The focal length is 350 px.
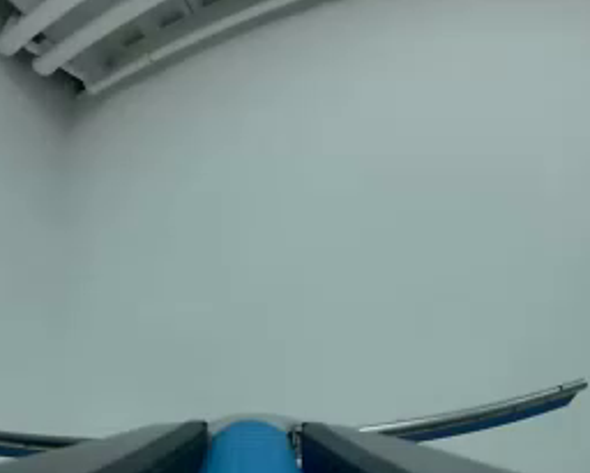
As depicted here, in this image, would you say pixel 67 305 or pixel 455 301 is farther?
pixel 67 305

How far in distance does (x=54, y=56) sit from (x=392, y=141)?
1.396 meters

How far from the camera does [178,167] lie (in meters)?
1.233

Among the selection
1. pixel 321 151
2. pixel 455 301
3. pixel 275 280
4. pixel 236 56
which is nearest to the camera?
pixel 455 301

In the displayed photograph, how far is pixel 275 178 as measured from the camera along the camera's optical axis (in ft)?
3.649

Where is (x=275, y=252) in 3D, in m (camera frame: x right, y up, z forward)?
(-0.057, -0.047, 1.015)

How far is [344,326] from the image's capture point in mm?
892

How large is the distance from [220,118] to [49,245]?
0.839 m

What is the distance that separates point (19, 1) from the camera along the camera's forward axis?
1.042 metres

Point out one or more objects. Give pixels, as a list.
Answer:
- blade (492,414)

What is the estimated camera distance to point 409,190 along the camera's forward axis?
3.260 ft

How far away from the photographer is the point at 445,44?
1.165 metres

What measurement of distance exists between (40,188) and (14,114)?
33.8 cm

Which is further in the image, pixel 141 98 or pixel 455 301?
pixel 141 98

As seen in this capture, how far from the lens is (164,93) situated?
141.4 centimetres

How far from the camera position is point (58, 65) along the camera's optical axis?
1.220 metres

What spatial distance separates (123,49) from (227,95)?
0.928m

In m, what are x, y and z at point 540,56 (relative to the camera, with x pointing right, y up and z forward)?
(0.890, 0.645, 1.061)
